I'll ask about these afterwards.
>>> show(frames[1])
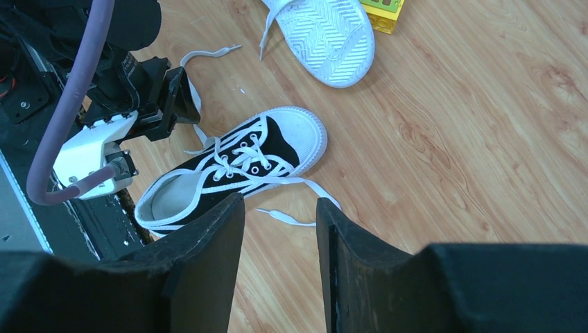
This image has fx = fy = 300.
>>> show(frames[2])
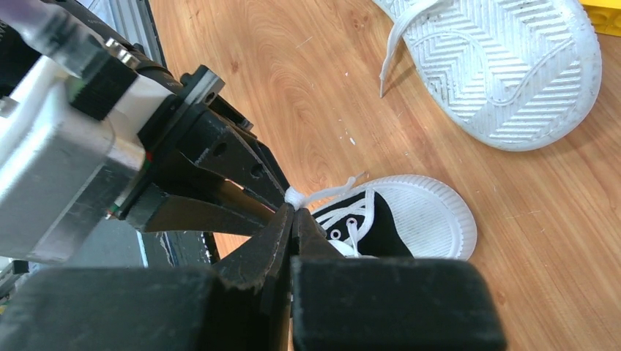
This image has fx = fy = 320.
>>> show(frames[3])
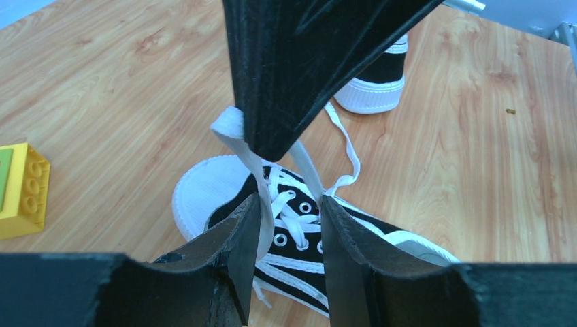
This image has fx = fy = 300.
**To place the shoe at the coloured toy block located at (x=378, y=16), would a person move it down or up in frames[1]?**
up

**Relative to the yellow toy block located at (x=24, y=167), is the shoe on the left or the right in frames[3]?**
right

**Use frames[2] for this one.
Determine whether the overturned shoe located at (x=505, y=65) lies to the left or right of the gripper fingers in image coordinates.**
right

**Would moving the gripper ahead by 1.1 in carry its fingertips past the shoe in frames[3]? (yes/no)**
no

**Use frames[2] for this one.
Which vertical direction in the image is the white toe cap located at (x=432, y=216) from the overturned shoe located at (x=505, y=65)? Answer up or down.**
down

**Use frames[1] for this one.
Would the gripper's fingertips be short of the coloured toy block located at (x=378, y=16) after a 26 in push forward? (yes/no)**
no

